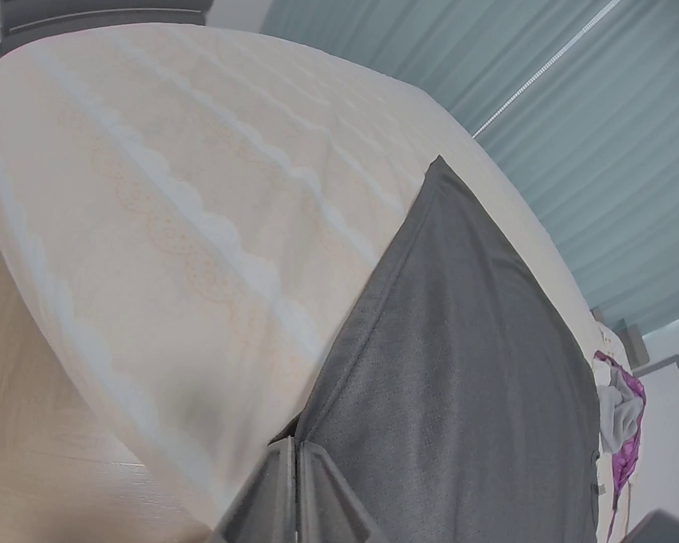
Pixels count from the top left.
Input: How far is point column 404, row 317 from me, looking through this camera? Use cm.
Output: 15.3 cm
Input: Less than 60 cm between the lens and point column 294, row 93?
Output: Yes
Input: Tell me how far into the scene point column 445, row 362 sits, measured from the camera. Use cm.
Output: 15.1 cm
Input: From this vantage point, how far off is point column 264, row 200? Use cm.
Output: 14.3 cm
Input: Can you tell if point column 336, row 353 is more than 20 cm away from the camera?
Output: No
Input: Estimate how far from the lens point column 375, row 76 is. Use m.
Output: 0.641 m
